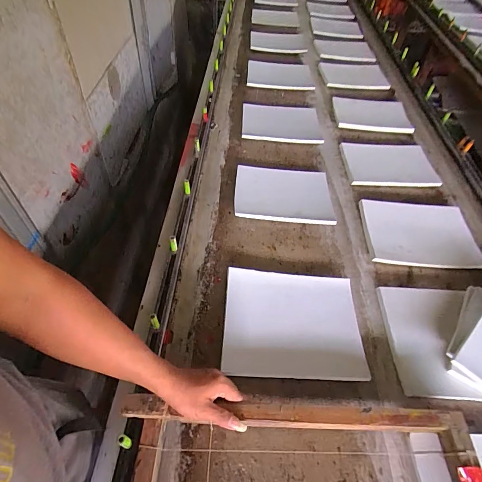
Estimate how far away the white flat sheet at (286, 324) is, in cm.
66.4
